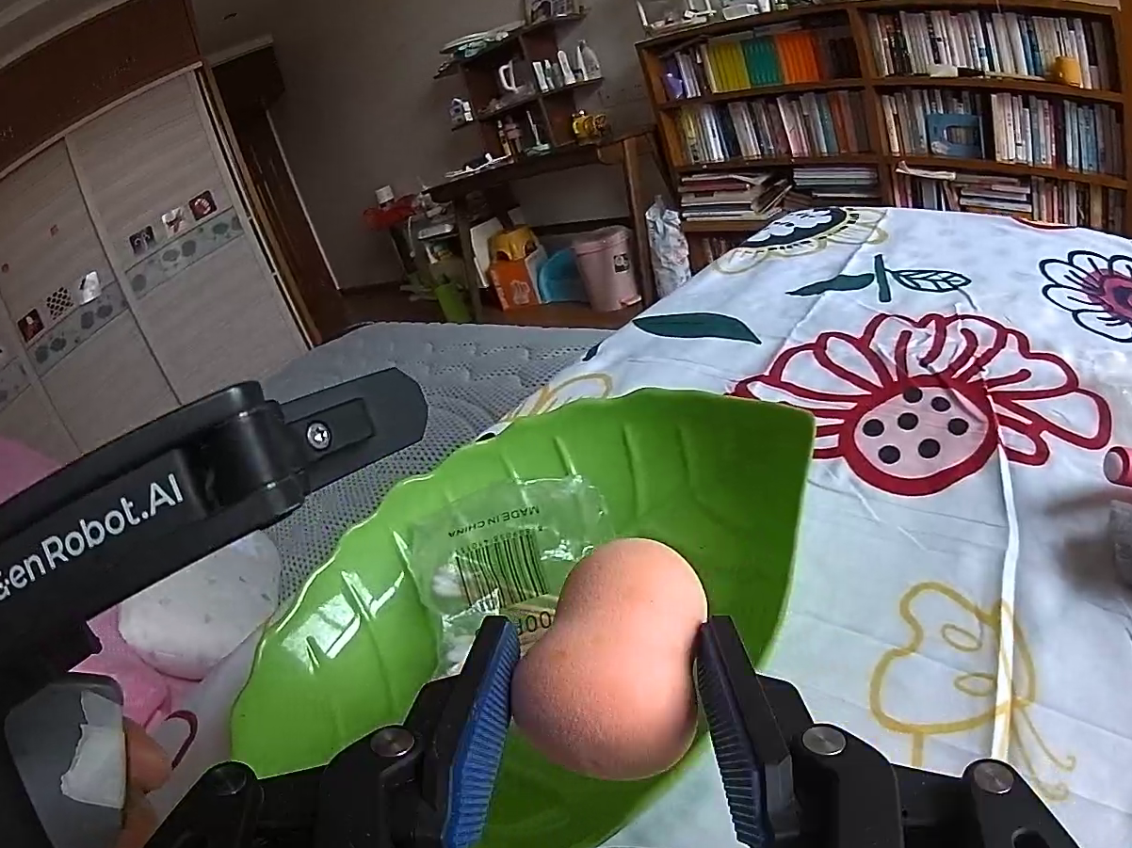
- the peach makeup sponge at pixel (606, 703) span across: 3 cm
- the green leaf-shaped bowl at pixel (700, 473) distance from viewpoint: 24 cm
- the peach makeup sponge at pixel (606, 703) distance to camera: 10 cm
